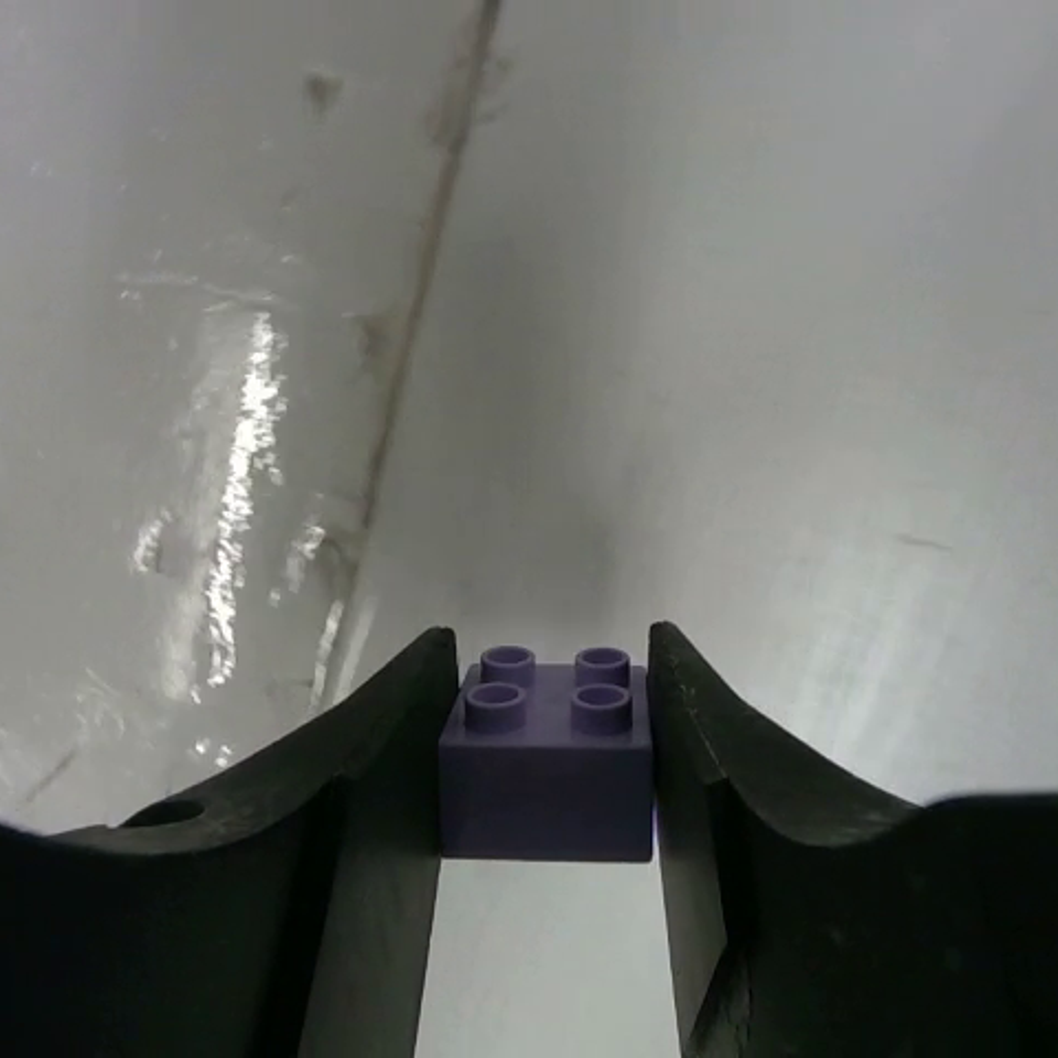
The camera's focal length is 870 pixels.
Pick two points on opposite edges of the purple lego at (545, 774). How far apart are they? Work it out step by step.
True size ≈ 3.1 cm
Endpoints: (545, 664), (545, 858)
Size in the image = 858 - 664 = 194 px
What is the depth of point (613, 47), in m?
0.15
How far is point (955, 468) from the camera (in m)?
0.17
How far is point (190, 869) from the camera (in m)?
0.05
